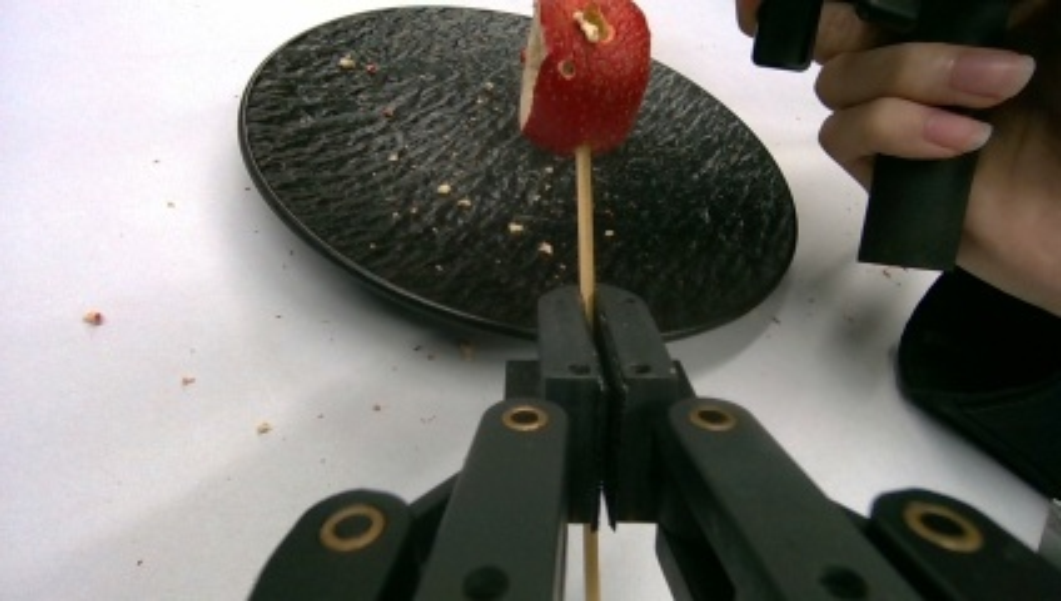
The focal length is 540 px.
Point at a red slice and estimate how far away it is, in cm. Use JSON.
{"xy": [586, 56], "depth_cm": 9.0}
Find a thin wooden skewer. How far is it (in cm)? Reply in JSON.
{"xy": [584, 156], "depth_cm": 10.2}
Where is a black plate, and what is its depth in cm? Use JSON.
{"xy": [366, 133], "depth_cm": 19.9}
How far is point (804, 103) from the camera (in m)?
0.345
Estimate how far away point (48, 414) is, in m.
0.123
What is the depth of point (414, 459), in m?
0.134
